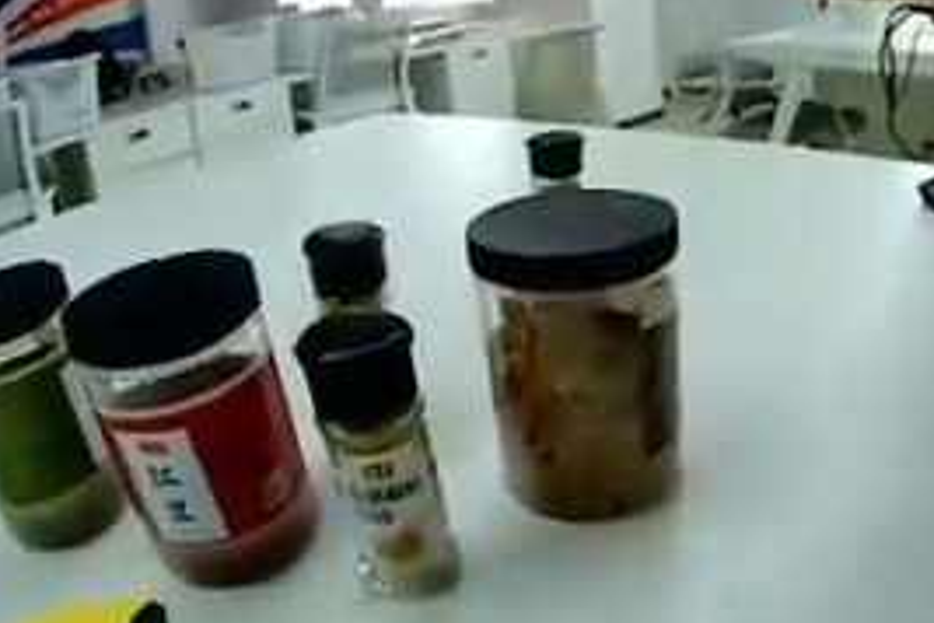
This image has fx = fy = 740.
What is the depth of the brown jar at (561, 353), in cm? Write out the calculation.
Actual size ≈ 7.3 cm
Endpoints: (491, 353), (676, 353)
Size in the image = 676 - 491 = 185 px
Distance from the camera = focal length × actual size / size in the image = 740 × 7.3 / 185 = 29.2 cm
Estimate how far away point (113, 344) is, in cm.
23.2
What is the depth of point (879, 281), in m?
0.51
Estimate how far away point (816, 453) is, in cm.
33.2
